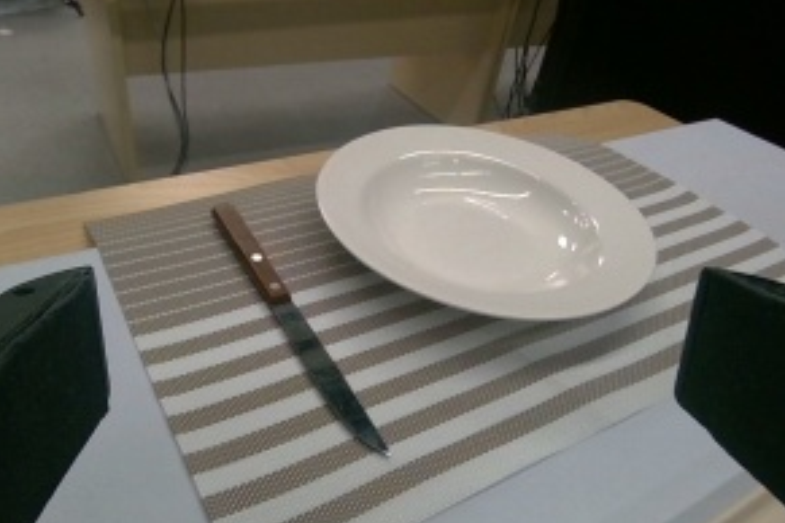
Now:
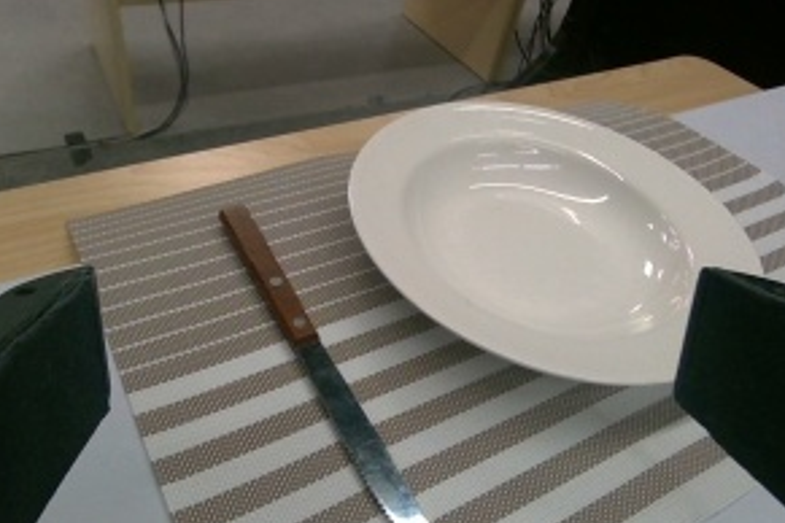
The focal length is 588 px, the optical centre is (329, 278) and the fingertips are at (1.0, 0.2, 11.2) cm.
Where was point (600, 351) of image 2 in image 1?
[523, 302]
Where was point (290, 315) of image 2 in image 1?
[268, 281]
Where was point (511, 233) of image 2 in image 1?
[451, 223]
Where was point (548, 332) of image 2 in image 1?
[480, 289]
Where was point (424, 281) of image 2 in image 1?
[379, 254]
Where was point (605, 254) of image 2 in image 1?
[528, 234]
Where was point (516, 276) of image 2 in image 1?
[456, 255]
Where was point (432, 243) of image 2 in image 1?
[387, 229]
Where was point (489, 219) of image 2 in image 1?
[434, 215]
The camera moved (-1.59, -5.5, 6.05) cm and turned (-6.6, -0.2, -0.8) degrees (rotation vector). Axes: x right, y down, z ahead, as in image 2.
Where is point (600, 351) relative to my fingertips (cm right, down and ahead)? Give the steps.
Match in image 1: (523, 302)
Lens distortion: small
Corrected for the turn = (523, 302) rotated by (6.6, 0.2, 0.8) degrees = (526, 237)
Disparity in y = 237 − 351 = -114 px
Pixels from centre = 237 − 278 = -41 px
Depth = (focal length × move down − pixels from centre × move ahead) ÷ disparity = (588 × (-5.5) − (-41) × 6.05) ÷ (-114) = (-3234 − (-248.05)) ÷ (-114) = -2985.95 ÷ (-114) = 26.2 cm
Right of the camera = (x − centre x) × depth ÷ focal length = (600 − 329) × 26.2 ÷ 588 = 12.1 cm
Down from the camera = (y − centre y) × depth ÷ focal length = (351 − 278) × 26.2 ÷ 588 = 3.3 cm
Offset = (right, down, depth) − fingertips = (12.1, 3.3, 26.2) − (1.0, 0.2, 11.2) = (11.1, 3.1, 15.0) cm
If I closed now, would that point be between the fingertips? no
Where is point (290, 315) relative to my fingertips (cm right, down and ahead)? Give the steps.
Match in image 1: (268, 281)
Lens distortion: small
Corrected for the turn = (268, 281) rotated by (6.6, 0.2, 0.8) degrees = (270, 212)
Disparity in y = 212 − 315 = -103 px
Pixels from centre = 212 − 278 = -66 px
Depth = (focal length × move down − pixels from centre × move ahead) ÷ disparity = (588 × (-5.5) − (-66) × 6.05) ÷ (-103) = (-3234 − (-399.3)) ÷ (-103) = -2834.7 ÷ (-103) = 27.5 cm
Right of the camera = (x − centre x) × depth ÷ focal length = (290 − 329) × 27.5 ÷ 588 = -1.8 cm
Down from the camera = (y − centre y) × depth ÷ focal length = (315 − 278) × 27.5 ÷ 588 = 1.7 cm
Offset = (right, down, depth) − fingertips = (-1.8, 1.7, 27.5) − (1.0, 0.2, 11.2) = (-2.8, 1.5, 16.3) cm
If I closed now, would that point be between the fingertips? no
